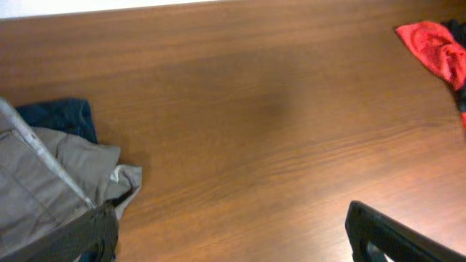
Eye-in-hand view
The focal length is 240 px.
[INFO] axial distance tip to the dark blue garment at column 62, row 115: 27.7 cm.
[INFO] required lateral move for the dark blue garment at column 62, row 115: Left.
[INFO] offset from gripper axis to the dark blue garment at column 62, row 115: Left by 27.4 cm and down by 7.0 cm.
